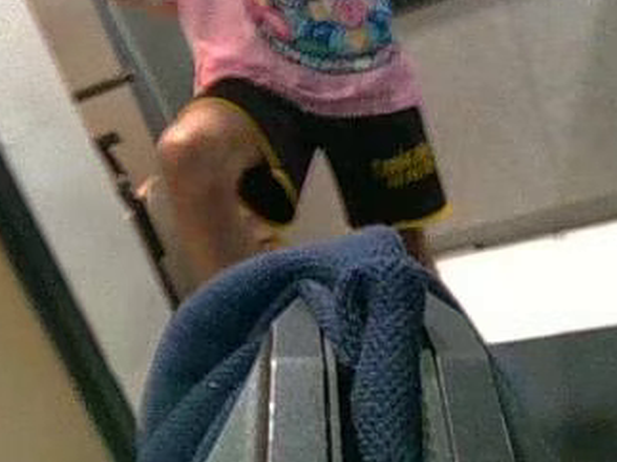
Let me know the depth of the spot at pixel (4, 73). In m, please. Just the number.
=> 1.131
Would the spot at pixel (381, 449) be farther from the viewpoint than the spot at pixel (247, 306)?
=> no
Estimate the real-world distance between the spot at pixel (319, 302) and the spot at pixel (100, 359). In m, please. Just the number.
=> 1.141
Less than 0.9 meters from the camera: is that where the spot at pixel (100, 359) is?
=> no
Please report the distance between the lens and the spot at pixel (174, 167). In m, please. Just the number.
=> 0.957
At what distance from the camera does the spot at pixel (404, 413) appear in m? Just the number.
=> 0.081
